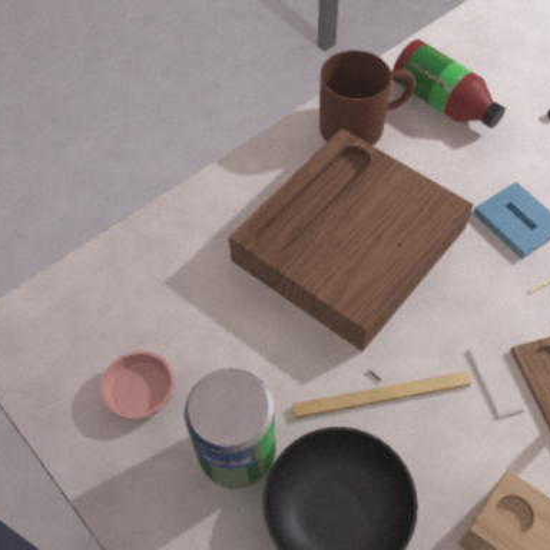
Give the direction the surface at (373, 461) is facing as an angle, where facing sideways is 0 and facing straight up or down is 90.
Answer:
48 deg
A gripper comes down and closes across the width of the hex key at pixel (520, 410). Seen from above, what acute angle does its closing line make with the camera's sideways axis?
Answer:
14 deg
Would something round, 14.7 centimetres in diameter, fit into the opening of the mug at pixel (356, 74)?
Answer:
No
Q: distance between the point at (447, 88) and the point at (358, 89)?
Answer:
11.0 centimetres
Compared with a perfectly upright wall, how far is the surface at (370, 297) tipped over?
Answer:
90 deg
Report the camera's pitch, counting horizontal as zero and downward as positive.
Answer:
58 deg
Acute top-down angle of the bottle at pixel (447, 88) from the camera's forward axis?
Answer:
42 deg
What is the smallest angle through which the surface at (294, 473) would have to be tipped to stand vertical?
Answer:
50 deg
